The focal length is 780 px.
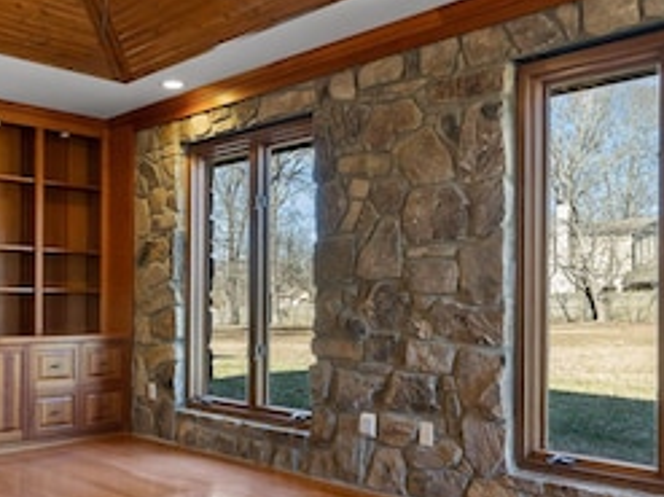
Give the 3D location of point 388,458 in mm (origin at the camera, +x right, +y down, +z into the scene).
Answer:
(301, 1190, 4371)

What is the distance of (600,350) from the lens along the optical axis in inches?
150

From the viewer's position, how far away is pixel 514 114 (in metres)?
4.11

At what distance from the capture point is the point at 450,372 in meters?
4.14

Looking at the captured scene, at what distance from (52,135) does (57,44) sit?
1.83 m

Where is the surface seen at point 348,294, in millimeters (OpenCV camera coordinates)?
(75, 283, 4646)

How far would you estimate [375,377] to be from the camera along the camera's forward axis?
448 centimetres

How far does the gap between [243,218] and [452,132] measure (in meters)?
1.93

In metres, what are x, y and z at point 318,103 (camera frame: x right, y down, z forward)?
(-0.11, -0.88, 4.93)

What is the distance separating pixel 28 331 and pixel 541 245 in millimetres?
4145

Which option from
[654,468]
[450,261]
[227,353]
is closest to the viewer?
[654,468]

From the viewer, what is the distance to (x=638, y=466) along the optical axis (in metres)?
3.61

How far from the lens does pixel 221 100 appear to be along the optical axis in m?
5.56

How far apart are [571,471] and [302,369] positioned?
6.40ft

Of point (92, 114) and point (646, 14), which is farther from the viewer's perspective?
point (92, 114)

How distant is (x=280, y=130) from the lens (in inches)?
210

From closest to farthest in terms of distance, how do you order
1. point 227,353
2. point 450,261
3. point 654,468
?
point 654,468 → point 450,261 → point 227,353

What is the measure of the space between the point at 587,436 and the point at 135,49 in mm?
3402

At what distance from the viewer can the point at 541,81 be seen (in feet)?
13.4

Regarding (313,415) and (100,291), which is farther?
(100,291)

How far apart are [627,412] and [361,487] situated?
1.54 metres

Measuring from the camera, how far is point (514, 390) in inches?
156

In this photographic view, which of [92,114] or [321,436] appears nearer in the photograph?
[321,436]
